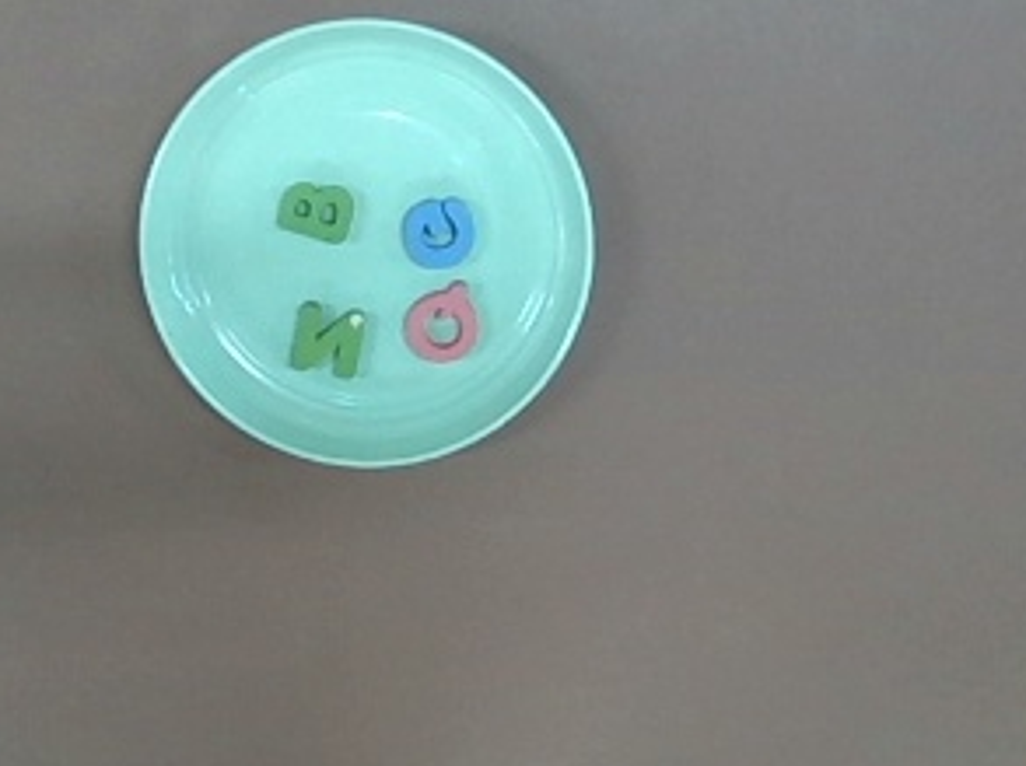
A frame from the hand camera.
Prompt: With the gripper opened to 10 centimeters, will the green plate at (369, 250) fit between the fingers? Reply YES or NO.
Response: NO

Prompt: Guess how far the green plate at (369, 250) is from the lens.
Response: about 61.3 centimeters

